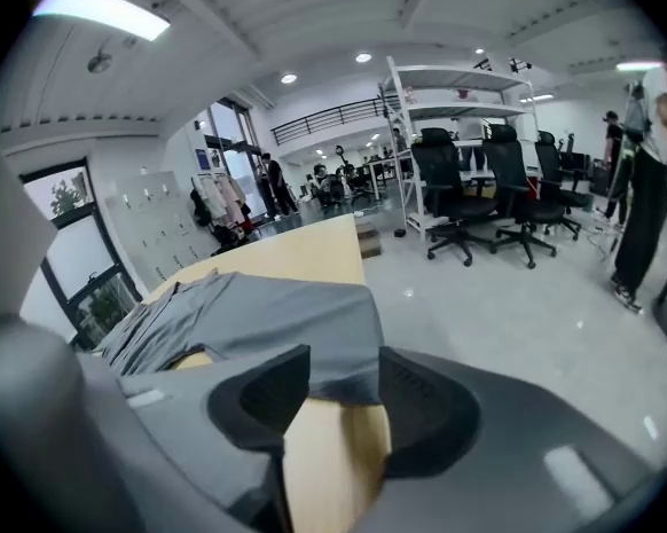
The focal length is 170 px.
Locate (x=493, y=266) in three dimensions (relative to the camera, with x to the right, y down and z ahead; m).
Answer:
(1.339, 0.004, 1.125)

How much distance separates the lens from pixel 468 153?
1.974 meters

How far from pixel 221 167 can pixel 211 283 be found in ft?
15.639

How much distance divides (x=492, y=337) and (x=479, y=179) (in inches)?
53.17

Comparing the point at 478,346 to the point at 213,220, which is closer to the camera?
the point at 478,346

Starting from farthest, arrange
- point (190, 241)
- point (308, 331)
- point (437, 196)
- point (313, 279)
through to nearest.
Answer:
point (190, 241) → point (437, 196) → point (313, 279) → point (308, 331)

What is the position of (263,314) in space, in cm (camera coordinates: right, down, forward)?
(-9.3, 6.4, 21.7)

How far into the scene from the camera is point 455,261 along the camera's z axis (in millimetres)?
1353

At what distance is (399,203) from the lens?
8.420ft

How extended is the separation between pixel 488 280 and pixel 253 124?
25.695 feet

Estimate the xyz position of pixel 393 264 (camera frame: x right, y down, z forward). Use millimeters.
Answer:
(589, -22, 1632)

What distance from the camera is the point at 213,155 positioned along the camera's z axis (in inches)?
133.02

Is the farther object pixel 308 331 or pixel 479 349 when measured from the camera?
pixel 479 349

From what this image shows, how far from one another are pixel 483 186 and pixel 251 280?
189.8 cm

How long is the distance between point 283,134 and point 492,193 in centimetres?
678.8

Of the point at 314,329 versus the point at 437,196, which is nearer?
the point at 314,329

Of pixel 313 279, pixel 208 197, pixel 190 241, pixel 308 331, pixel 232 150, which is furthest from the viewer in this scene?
pixel 232 150

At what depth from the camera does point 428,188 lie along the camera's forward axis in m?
1.213

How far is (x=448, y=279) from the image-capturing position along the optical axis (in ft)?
3.988

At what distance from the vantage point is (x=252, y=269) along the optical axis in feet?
1.360

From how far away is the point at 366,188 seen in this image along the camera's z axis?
3570 mm

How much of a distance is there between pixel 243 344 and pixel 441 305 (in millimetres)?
1217

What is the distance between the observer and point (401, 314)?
1.104 meters
